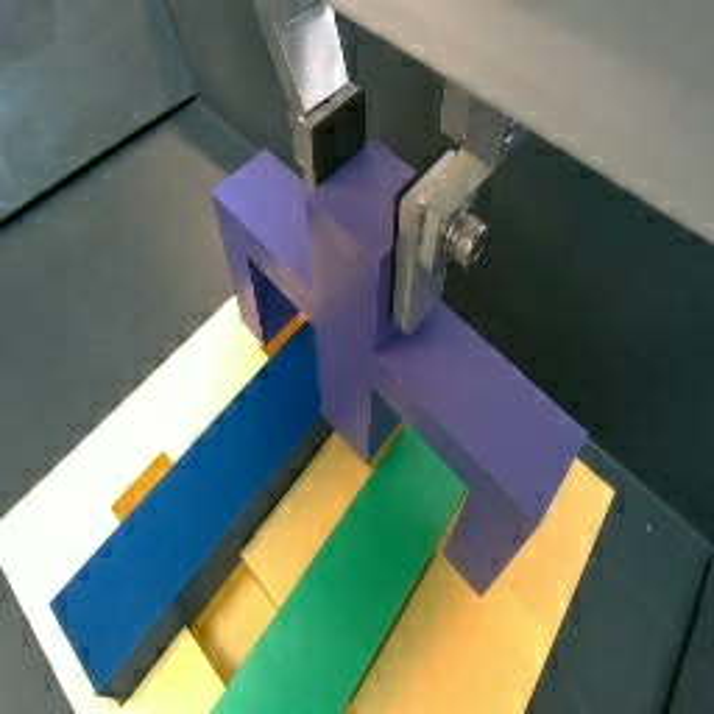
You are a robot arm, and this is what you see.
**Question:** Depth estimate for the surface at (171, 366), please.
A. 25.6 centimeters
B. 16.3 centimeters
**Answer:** A.

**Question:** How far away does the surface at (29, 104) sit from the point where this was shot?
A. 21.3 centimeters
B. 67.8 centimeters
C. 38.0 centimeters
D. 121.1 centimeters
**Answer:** C.

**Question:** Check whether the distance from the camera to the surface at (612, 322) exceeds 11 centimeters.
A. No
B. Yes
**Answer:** B.

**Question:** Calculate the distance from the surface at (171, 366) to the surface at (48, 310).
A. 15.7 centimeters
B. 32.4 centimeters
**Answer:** A.

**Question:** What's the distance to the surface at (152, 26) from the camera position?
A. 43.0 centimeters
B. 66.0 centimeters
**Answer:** A.

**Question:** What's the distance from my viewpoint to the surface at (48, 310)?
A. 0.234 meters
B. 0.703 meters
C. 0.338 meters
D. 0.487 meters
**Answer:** C.

